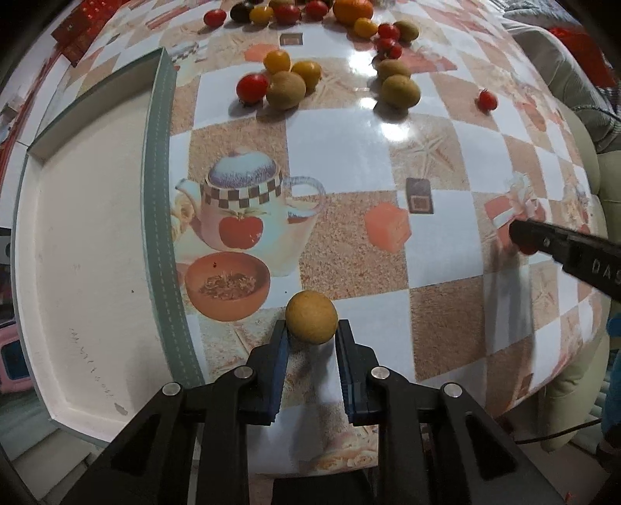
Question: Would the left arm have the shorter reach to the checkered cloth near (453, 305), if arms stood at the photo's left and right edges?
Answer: no

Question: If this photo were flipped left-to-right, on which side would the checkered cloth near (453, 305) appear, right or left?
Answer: left

